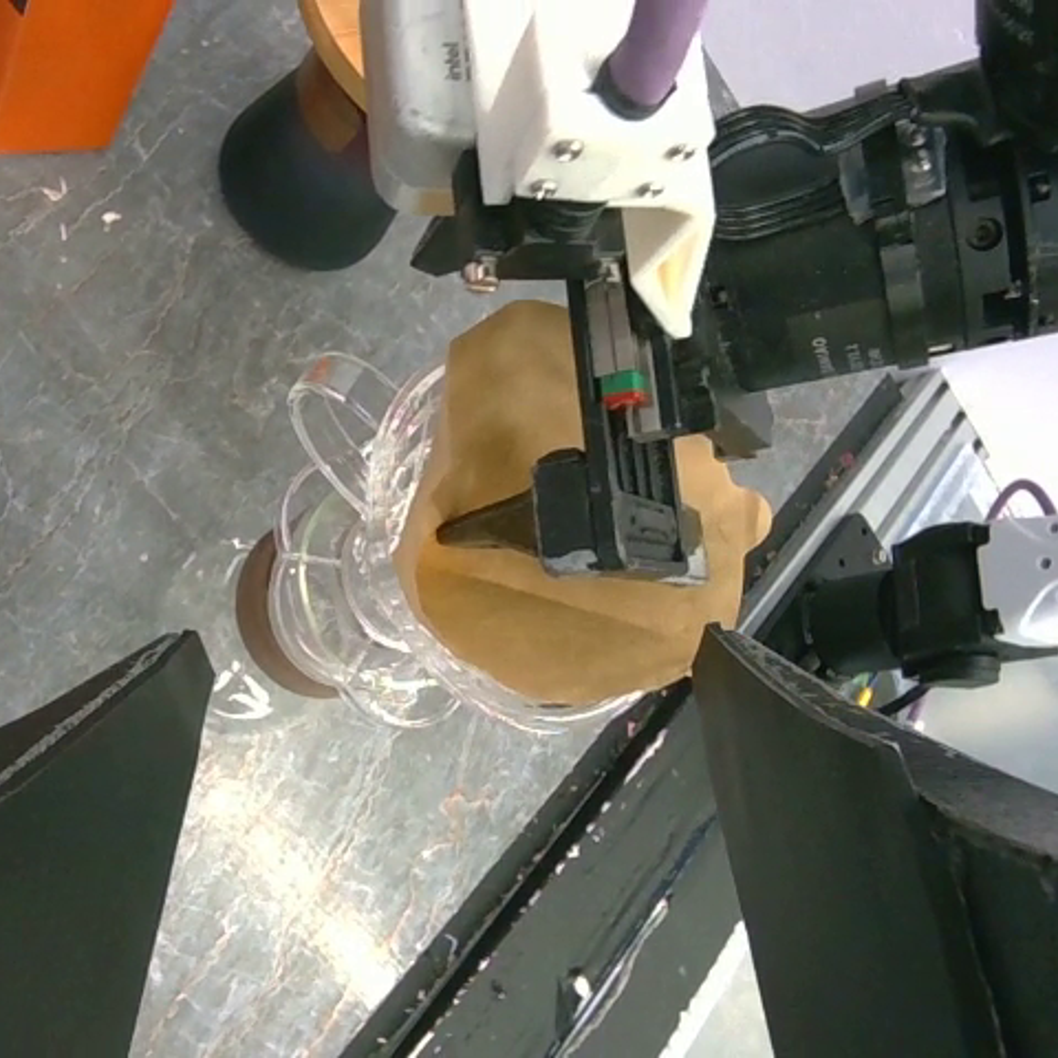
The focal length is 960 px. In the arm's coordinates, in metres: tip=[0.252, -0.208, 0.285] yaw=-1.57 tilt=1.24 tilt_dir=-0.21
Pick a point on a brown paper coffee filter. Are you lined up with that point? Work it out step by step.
Brown paper coffee filter: pixel (578, 640)
Going straight down, the gripper lands at: (86, 754)
Offset right in the picture ~ 0.062 m
Offset up in the picture ~ 0.014 m
Picture right, in the arm's axes = (cos(yaw), sin(yaw)) = (cos(-1.57), sin(-1.57)) = (0.001, -1.000)
Picture up, in the arm's axes = (-sin(yaw), cos(yaw)) = (1.000, 0.001)
Move = offset right * picture right + offset up * picture up = 0.062 * (0.001, -1.000) + 0.014 * (1.000, 0.001) = (0.014, -0.062) m
Target = tip + move = (0.252, -0.208) + (0.014, -0.062) = (0.266, -0.270) m
Distance to move = sqrt(0.014**2 + (-0.062)**2) = 0.064 m
Lined up (within 0.02 m)? 0.064 >= 0.02, so no
